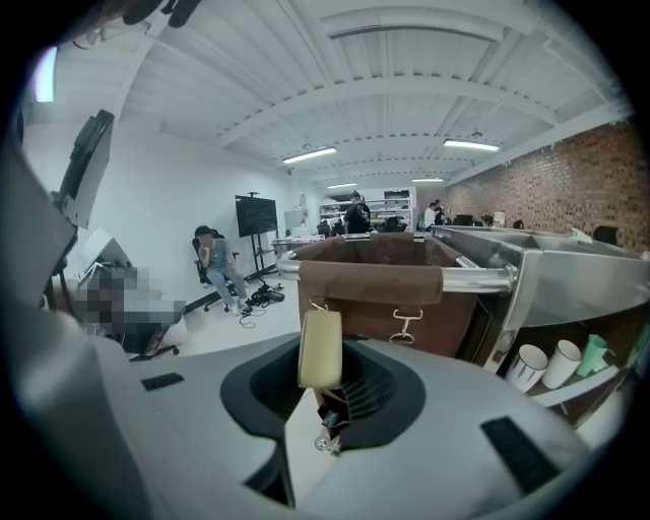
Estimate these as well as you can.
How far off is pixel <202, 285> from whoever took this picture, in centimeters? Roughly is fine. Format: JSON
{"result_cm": 227}
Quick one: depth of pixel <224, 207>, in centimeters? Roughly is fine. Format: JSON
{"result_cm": 263}
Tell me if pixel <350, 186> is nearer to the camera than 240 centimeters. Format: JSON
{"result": false}
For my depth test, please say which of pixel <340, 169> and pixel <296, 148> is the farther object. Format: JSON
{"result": "pixel <340, 169>"}
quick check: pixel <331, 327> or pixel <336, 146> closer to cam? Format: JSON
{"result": "pixel <331, 327>"}
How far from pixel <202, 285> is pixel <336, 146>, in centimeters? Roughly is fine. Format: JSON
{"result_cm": 399}
